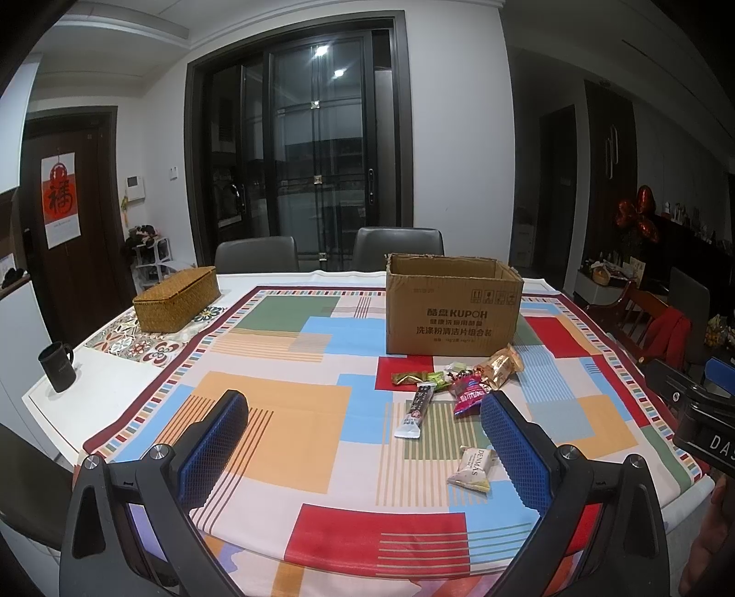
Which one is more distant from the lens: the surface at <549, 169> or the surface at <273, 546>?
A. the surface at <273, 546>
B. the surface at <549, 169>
B
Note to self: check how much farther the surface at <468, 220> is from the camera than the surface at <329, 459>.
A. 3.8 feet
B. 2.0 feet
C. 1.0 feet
A
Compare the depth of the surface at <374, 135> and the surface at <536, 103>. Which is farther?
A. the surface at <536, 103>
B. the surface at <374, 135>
A
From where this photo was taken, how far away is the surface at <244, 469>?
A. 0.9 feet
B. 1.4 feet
A
